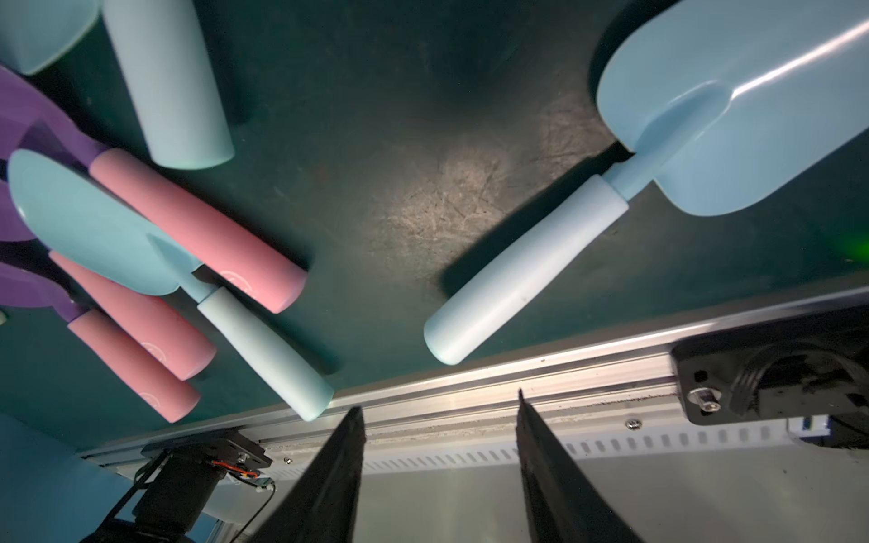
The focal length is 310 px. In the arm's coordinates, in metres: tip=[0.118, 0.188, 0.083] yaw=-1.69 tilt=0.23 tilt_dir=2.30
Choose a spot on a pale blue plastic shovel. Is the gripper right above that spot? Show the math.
Pale blue plastic shovel: pixel (734, 87)
Where the gripper would land: (455, 303)
Offset right in the picture ~ 0.078 m
Offset up in the picture ~ 0.082 m
Picture right, in the arm's axes = (cos(yaw), sin(yaw)) = (cos(-1.69), sin(-1.69)) = (-0.119, -0.993)
Picture up, in the arm's axes = (-sin(yaw), cos(yaw)) = (0.993, -0.119)
Move = offset right * picture right + offset up * picture up = 0.078 * (-0.119, -0.993) + 0.082 * (0.993, -0.119) = (0.072, -0.087) m
Target = tip + move = (0.118, 0.188) + (0.072, -0.087) = (0.190, 0.101) m
Length of the move = sqrt(0.072**2 + (-0.087)**2) = 0.113 m
Lined up (within 0.02 m)? 0.113 >= 0.02, so no
